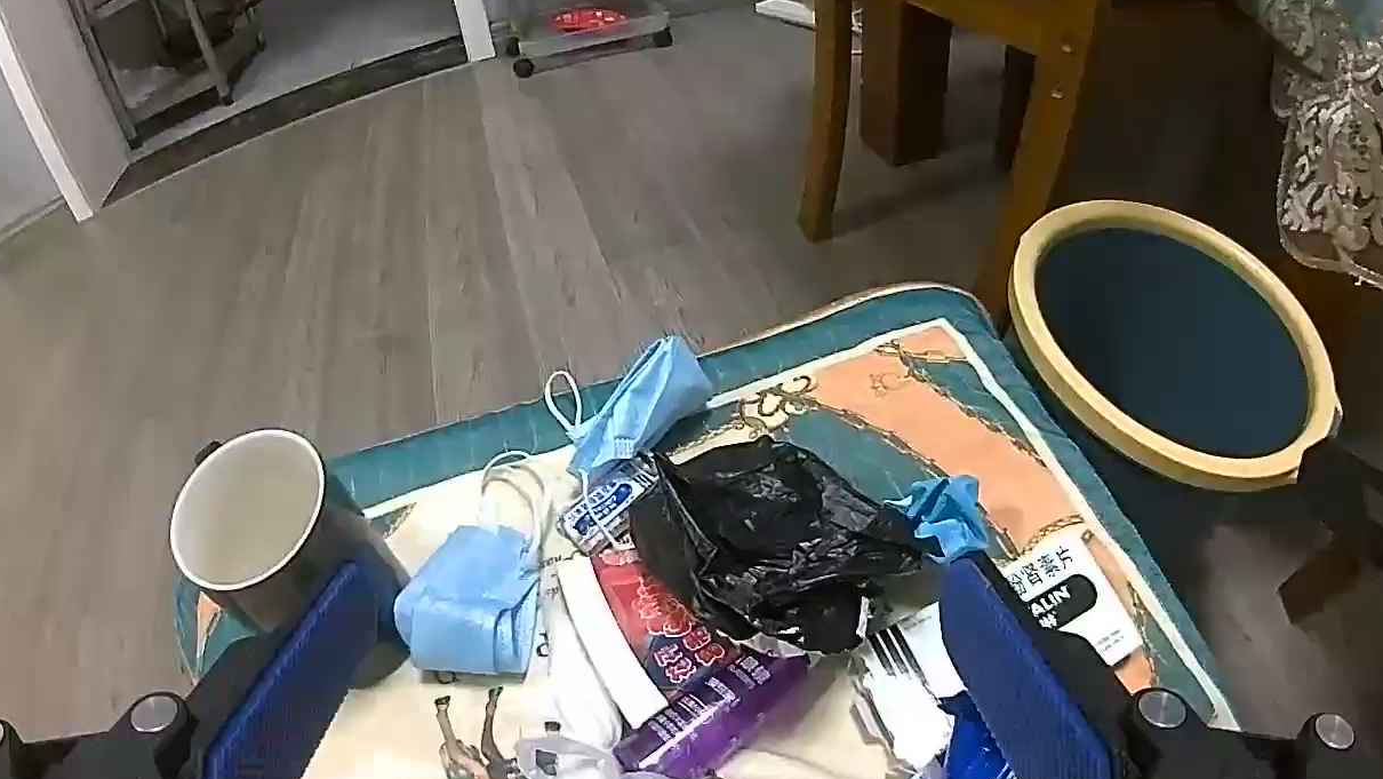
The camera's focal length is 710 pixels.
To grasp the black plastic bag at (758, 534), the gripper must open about 10 centimetres.
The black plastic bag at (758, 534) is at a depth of 28 centimetres.
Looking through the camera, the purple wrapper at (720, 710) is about 26 centimetres away.
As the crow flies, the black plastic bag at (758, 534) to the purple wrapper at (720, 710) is 7 centimetres.
